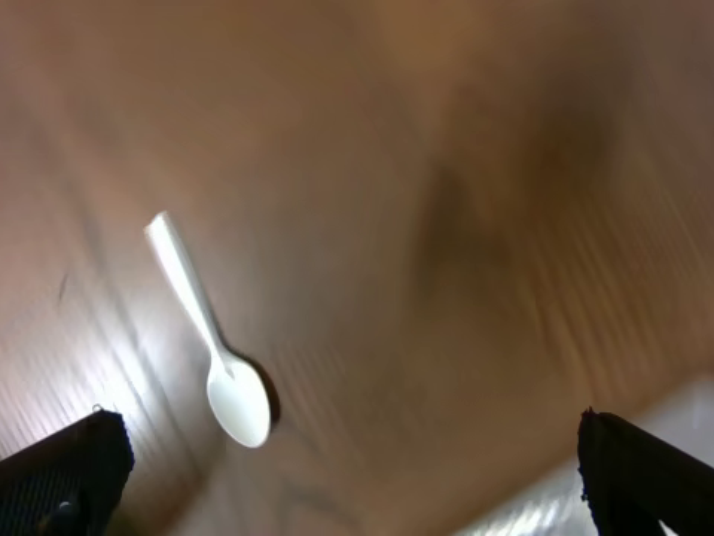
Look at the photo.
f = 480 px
- Does the spot at <668, 332> lie beyond 20 cm of the camera? True or false?
- True.
- The spot at <265, 78>: more than 20 cm from the lens or not? True or false?
- True.
- What's the depth of the spot at <319, 512> in this frame?
- From where the picture was taken, the spot at <319, 512> is about 34.4 cm away.
